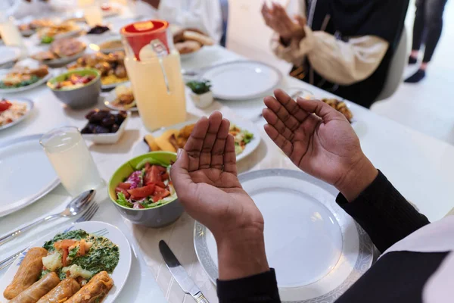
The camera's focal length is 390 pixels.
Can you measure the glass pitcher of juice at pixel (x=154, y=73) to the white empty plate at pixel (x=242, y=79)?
Somewhere around 33.0 centimeters.
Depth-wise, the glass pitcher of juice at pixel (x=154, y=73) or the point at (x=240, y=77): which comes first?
Closer: the glass pitcher of juice at pixel (x=154, y=73)
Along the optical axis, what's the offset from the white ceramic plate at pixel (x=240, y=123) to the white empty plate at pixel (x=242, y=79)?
Depth difference is 22.2 centimeters.
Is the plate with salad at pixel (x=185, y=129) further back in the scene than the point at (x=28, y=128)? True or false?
false
